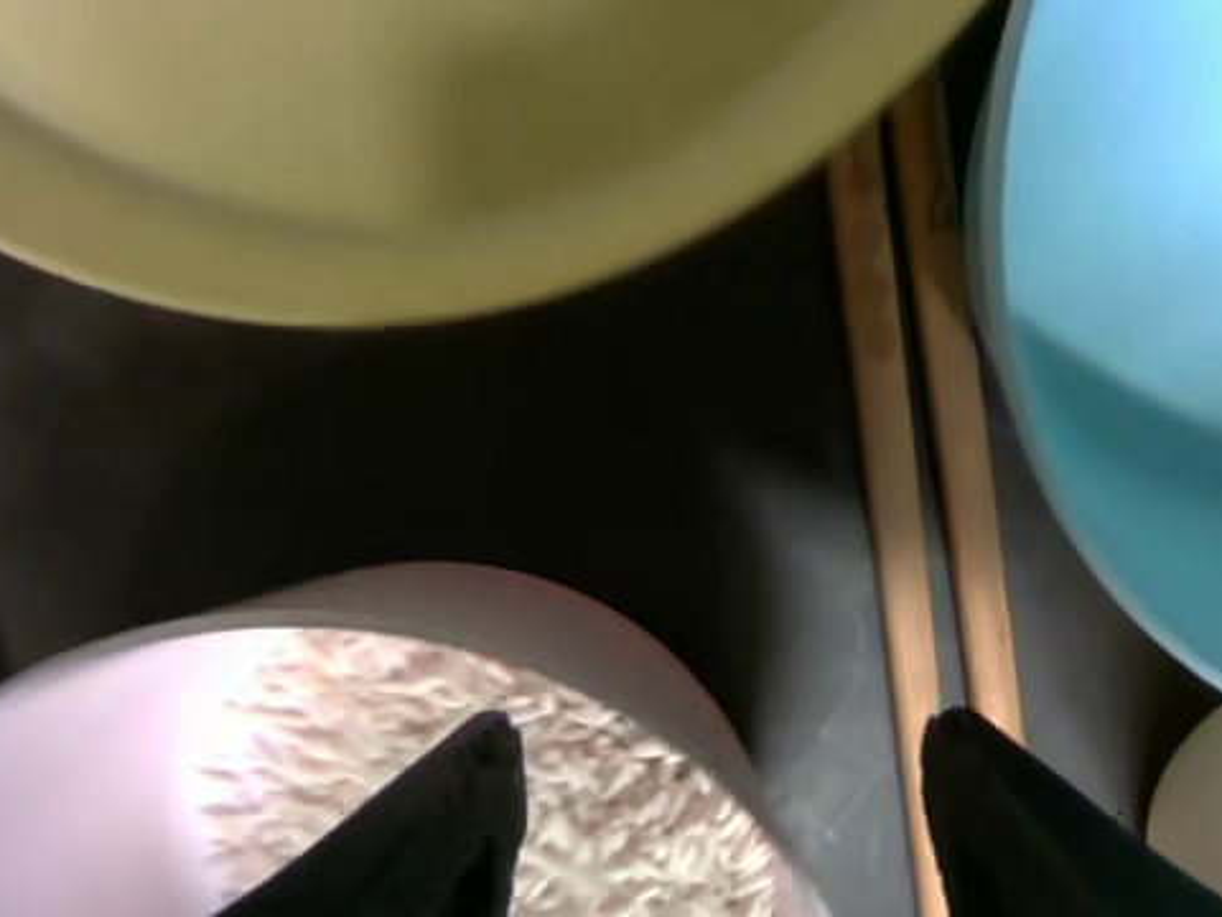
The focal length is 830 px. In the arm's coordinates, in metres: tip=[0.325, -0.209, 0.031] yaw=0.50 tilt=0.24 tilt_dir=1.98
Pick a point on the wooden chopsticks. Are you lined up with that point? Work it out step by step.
Wooden chopsticks: at (884, 413)
Going straight down, the gripper lands at: (705, 625)
Gap right in the image ≈ 0.027 m
Gap up in the image ≈ 0.034 m
Image right, in the arm's axes = (cos(yaw), sin(yaw)) = (cos(0.50), sin(0.50)) = (0.878, 0.479)
Image up, in the arm's axes = (-sin(yaw), cos(yaw)) = (-0.479, 0.878)
Move = gap right × image right + gap up × image up = 0.027 × (0.878, 0.479) + 0.034 × (-0.479, 0.878) = (0.007, 0.043) m
New position = tip + move = (0.325, -0.209) + (0.007, 0.043) = (0.332, -0.166) m
Distance to move = √(0.007² + 0.043²) = 0.044 m
Lined up (within 0.02 m)? 0.044 ≥ 0.02, so no
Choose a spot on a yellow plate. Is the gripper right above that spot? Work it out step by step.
Yellow plate: at (408, 128)
Going straight down, the gripper lands at: (705, 625)
Gap right in the image ≈ -0.039 m
Gap up in the image ≈ 0.073 m
Image right, in the arm's axes = (cos(yaw), sin(yaw)) = (cos(0.50), sin(0.50)) = (0.878, 0.479)
Image up, in the arm's axes = (-sin(yaw), cos(yaw)) = (-0.479, 0.878)
Move = gap right × image right + gap up × image up = -0.039 × (0.878, 0.479) + 0.073 × (-0.479, 0.878) = (-0.069, 0.045) m
New position = tip + move = (0.325, -0.209) + (-0.069, 0.045) = (0.256, -0.164) m
Distance to move = √((-0.069)² + 0.045²) = 0.082 m
Lined up (within 0.02 m)? 0.082 ≥ 0.02, so no
